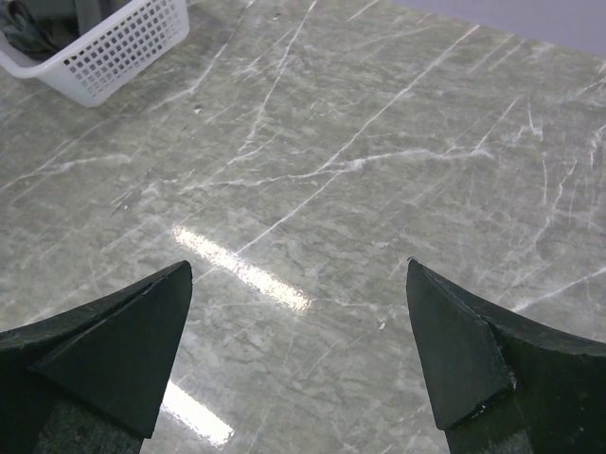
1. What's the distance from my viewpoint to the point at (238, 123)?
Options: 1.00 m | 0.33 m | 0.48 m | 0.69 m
0.48 m
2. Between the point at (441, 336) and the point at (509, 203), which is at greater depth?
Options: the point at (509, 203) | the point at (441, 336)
the point at (509, 203)
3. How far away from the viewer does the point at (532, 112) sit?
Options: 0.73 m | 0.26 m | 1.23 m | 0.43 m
0.43 m
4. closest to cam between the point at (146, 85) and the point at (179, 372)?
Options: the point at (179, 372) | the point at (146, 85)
the point at (179, 372)
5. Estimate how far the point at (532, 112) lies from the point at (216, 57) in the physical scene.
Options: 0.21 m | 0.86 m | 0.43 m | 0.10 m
0.43 m
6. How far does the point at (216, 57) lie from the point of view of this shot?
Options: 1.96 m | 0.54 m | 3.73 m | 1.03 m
0.54 m
